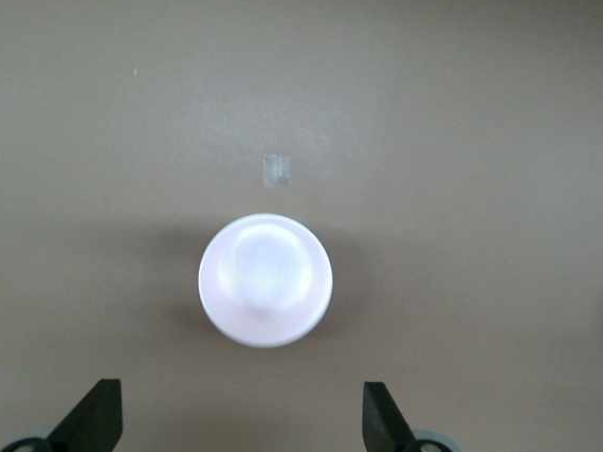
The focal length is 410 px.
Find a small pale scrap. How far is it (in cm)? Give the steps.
Position in the image: (277, 165)
Edges: (276, 155), (276, 186)
Size in pixels = 186 - 155 = 31 px
Physical size ~ 3.0 cm
Distance from the camera = focal length * physical size / size in pixels = 410 * 3.0 / 31 = 39.7 cm
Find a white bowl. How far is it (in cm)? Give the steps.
Position in the image: (265, 272)
Edges: (199, 280), (332, 280)
Size in pixels = 332 - 199 = 133 px
Physical size ~ 12.1 cm
Distance from the camera = focal length * physical size / size in pixels = 410 * 12.1 / 133 = 37.3 cm
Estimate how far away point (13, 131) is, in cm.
38.0
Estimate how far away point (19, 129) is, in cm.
38.1
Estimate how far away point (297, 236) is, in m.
0.388
